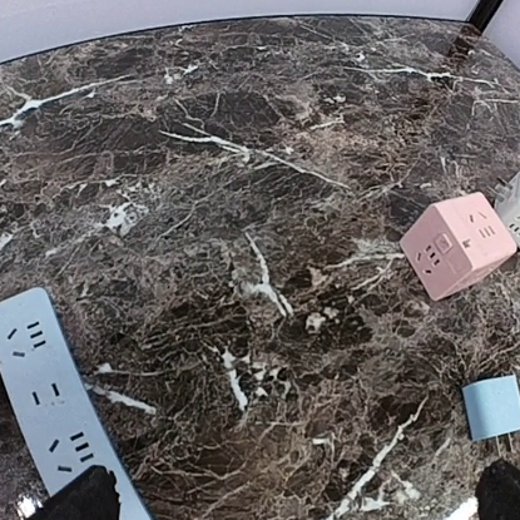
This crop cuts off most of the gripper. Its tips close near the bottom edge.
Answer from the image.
> Estimate the camera's range to the power strip near <67, 437>.
a: 38 cm b: 19 cm
b
> fingertips—the light-blue charger block distance?
a: 12 cm b: 23 cm c: 3 cm d: 7 cm
b
> how far left or right do the fingers have to go to be in line with the power strip near <67, 437>
a: 12 cm right b: 12 cm left
b
